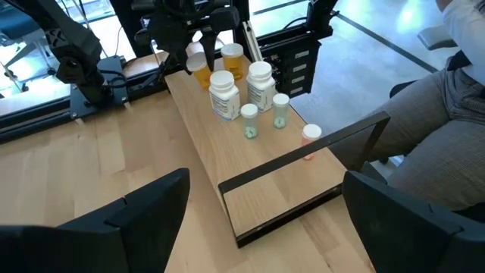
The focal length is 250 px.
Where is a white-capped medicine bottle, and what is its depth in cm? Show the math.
Location: (223, 89)
Edges: (220, 70), (229, 120)
Size in the image = √((229 - 220)² + (120 - 70)²) = 51 px
Actual size ≈ 8.9 cm
Depth = focal length · actual size / size in the image = 250 · 8.9 / 51 = 43.6 cm
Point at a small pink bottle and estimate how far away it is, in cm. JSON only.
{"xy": [312, 131], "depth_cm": 35.3}
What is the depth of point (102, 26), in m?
2.47
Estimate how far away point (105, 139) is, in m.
0.51
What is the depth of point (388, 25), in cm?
227.1
